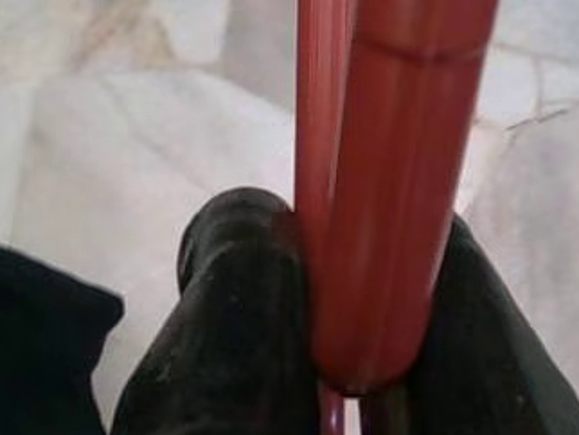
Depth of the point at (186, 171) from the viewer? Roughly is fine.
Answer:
The depth is 0.80 meters.
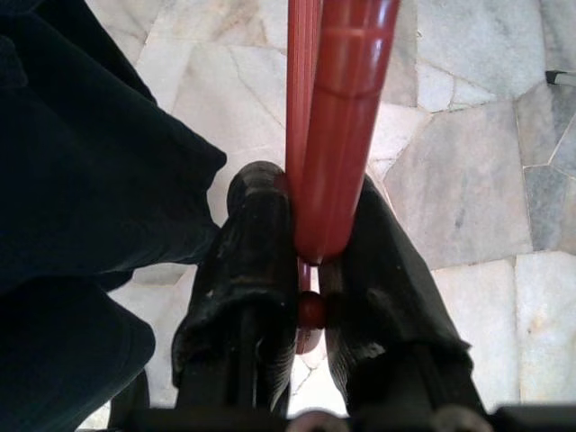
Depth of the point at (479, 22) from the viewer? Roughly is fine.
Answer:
The depth is 0.79 meters.
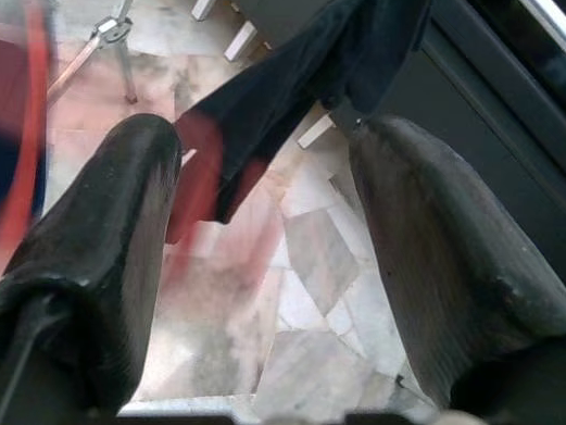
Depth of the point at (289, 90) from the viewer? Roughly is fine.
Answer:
The depth is 0.54 meters.
